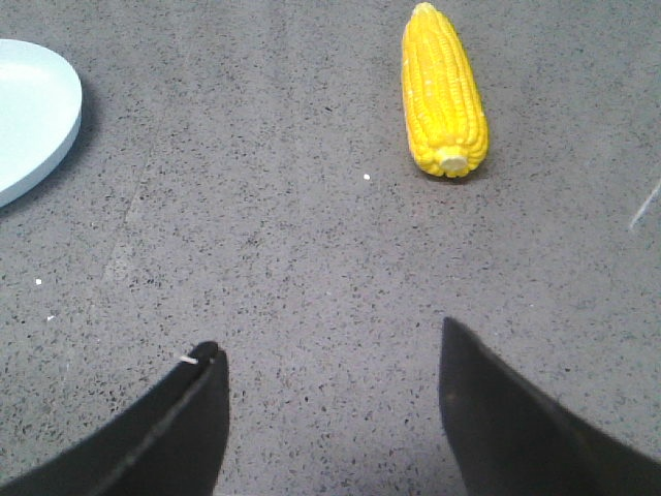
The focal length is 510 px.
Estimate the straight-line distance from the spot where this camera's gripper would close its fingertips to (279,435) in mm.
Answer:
154

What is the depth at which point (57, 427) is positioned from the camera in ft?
0.83

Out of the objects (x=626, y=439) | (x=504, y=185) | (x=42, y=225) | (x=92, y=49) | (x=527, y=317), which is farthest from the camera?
(x=92, y=49)

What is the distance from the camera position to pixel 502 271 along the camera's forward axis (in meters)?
0.31

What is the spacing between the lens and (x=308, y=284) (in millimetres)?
303

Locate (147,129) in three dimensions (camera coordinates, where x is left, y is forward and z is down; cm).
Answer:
(13.3, 37.7, -7.8)

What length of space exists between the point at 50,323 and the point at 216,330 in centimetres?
9.3

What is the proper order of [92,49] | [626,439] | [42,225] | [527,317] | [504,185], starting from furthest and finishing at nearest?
[92,49]
[504,185]
[42,225]
[527,317]
[626,439]

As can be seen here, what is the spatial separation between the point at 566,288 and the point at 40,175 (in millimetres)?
339

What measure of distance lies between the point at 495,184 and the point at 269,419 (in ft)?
0.70

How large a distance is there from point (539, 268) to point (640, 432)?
0.328 ft

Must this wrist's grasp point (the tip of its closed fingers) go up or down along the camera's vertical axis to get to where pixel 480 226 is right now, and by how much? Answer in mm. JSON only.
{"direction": "up", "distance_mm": 38}

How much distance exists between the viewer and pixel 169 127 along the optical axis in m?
0.38

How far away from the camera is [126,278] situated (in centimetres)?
30.4

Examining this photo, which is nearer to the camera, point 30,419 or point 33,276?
point 30,419

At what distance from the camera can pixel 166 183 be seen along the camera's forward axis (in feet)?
1.14

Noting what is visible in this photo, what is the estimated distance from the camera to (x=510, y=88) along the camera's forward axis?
0.41m

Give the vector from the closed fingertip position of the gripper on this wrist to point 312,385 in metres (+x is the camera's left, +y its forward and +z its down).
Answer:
(0.011, 0.151, 0.047)

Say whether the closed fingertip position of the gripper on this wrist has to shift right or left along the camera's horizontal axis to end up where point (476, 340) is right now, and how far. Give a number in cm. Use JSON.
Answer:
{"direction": "right", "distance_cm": 2.9}

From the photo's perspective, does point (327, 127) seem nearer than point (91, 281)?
No

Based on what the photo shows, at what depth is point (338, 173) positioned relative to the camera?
355 millimetres

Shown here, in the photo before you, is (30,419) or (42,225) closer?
(30,419)

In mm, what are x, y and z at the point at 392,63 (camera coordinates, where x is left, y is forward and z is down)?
(-55, 428, -144)

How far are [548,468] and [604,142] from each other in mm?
368

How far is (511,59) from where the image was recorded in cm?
43.3

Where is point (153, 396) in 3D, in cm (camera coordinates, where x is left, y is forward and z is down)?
(3.0, 8.8, 2.8)

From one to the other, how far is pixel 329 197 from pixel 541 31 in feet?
0.89
